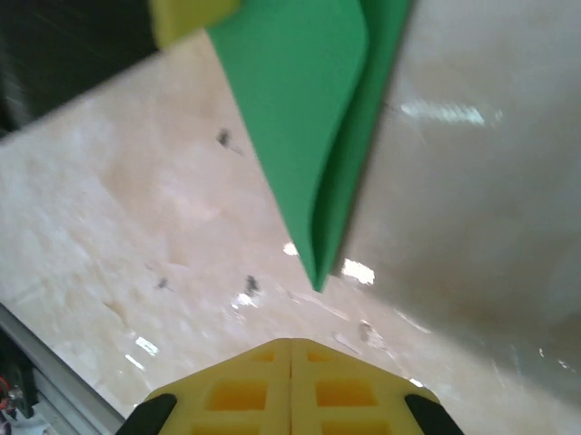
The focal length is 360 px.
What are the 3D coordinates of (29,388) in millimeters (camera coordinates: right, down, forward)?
(-244, 156, 329)

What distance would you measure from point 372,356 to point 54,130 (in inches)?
7.95

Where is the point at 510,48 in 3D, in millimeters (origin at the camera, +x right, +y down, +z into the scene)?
(47, -37, 76)

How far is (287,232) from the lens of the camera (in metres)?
0.121

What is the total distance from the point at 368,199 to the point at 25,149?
0.748ft

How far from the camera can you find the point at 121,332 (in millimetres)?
207

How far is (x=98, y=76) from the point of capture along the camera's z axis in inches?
2.93

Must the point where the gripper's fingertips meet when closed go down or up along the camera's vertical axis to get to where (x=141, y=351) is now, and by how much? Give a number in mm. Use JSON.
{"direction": "down", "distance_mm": 38}

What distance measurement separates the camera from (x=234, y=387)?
0.071m

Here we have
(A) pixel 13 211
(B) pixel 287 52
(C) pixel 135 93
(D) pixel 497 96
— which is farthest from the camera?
(A) pixel 13 211

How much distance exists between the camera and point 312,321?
124 millimetres

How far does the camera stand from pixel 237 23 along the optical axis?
0.107 m

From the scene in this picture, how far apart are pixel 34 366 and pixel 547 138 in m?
0.410

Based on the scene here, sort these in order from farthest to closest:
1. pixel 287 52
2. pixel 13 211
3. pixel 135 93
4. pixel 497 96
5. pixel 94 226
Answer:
pixel 13 211 → pixel 94 226 → pixel 135 93 → pixel 287 52 → pixel 497 96

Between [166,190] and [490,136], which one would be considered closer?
[490,136]

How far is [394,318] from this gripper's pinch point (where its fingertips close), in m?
0.034

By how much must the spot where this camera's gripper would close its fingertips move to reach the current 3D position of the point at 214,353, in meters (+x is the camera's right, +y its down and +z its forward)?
(-0.035, 0.025, 0.067)

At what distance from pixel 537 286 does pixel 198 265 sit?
0.393ft

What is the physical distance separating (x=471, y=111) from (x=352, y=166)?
0.106 ft

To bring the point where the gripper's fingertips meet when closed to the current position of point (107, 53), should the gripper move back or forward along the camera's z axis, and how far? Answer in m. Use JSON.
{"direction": "back", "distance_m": 0.021}

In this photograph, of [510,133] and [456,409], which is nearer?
[510,133]

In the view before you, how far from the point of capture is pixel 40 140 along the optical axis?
209 mm

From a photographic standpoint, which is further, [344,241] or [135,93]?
[135,93]

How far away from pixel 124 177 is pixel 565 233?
16.7cm

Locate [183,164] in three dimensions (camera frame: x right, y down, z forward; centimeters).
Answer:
(-4.3, -2.3, 14.3)

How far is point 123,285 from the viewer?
19.3cm

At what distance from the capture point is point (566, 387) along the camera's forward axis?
0.085 meters
